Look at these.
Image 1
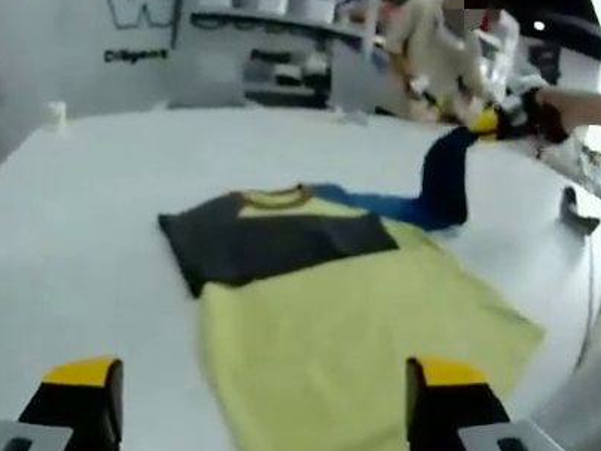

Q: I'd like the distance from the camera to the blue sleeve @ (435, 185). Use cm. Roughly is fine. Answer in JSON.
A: {"estimate_cm": 50}
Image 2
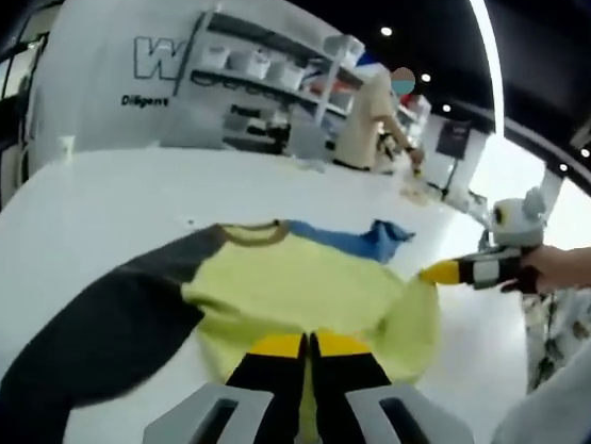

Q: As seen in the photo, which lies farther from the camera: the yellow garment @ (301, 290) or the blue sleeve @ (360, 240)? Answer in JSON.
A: {"estimate": "blue sleeve"}
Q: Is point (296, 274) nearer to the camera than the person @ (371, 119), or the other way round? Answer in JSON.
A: {"estimate": "point (296, 274)"}
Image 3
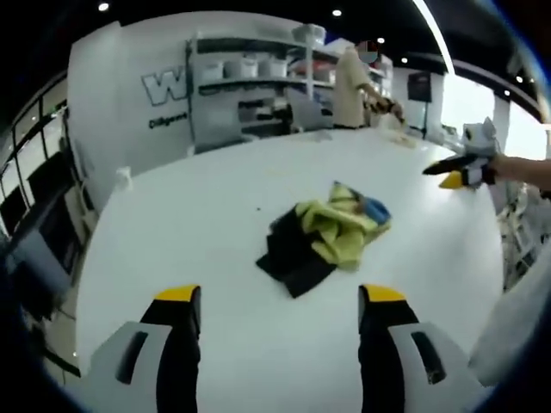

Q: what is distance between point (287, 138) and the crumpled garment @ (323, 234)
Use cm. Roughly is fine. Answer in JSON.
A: {"estimate_cm": 92}
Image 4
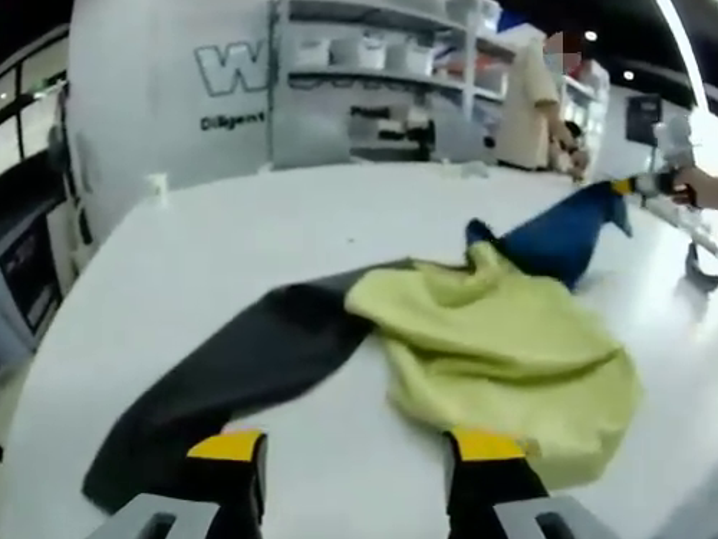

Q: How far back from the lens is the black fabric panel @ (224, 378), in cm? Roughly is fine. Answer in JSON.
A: {"estimate_cm": 23}
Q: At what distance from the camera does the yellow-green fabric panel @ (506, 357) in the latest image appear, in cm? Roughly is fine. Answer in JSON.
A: {"estimate_cm": 24}
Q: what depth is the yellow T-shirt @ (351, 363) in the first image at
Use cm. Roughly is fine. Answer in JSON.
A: {"estimate_cm": 26}
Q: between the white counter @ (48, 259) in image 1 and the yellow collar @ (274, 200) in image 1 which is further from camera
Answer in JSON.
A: {"estimate": "yellow collar"}
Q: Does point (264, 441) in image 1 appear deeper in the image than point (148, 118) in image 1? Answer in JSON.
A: {"estimate": false}
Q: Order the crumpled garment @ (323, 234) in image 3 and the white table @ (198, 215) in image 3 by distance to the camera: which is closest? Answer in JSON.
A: {"estimate": "crumpled garment"}
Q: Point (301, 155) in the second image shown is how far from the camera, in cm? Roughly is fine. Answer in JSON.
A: {"estimate_cm": 237}
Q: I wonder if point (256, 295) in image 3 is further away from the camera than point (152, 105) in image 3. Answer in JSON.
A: {"estimate": false}
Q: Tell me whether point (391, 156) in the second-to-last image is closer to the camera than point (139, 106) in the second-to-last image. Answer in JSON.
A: {"estimate": true}
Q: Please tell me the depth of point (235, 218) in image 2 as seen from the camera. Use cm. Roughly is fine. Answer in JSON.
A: {"estimate_cm": 41}
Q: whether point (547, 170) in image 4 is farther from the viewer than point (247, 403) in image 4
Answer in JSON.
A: {"estimate": true}
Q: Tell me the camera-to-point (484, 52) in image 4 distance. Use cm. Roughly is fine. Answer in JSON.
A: {"estimate_cm": 239}
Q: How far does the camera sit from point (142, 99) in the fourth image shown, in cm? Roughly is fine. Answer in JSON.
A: {"estimate_cm": 167}
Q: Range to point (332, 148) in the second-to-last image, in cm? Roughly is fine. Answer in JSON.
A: {"estimate_cm": 92}
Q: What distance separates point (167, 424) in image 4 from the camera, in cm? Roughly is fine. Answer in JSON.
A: {"estimate_cm": 18}
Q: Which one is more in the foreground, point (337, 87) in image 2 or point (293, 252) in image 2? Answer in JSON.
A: {"estimate": "point (293, 252) in image 2"}
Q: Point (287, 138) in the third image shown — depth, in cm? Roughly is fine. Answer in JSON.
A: {"estimate_cm": 111}
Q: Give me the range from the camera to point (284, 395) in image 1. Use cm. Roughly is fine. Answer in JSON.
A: {"estimate_cm": 23}
